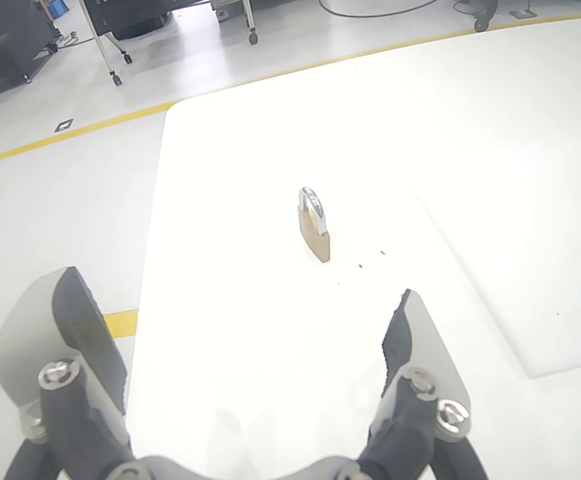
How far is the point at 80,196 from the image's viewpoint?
5.194ft

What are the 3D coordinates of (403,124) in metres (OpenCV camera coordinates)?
(0.127, -0.129, 0.392)

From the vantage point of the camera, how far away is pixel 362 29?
88.05 inches

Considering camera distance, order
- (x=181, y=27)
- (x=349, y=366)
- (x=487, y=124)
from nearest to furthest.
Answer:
(x=349, y=366) → (x=487, y=124) → (x=181, y=27)

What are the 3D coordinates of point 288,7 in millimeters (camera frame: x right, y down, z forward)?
(-18, -1865, 2736)

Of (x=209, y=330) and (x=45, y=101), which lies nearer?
(x=209, y=330)

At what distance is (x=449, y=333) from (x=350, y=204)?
0.14m

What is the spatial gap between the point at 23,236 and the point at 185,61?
170.7cm

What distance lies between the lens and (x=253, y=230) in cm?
31.7

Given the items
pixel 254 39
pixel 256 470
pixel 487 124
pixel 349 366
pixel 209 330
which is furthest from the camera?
pixel 254 39

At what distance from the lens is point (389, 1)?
2.46 meters

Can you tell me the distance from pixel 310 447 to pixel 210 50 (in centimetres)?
279.8

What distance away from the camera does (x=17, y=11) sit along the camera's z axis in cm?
290.7

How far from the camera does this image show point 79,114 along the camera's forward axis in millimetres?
2190

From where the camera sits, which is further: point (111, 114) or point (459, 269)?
point (111, 114)

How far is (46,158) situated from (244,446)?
2369 mm

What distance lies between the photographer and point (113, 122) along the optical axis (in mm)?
2031

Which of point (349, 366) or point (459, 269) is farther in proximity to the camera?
point (459, 269)

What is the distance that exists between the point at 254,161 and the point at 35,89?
3.49 m

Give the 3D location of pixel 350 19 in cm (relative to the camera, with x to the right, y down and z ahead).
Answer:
(40.4, -150.3, 237.4)

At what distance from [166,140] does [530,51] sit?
0.50 metres

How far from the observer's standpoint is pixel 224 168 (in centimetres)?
38.3

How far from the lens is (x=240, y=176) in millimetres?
370
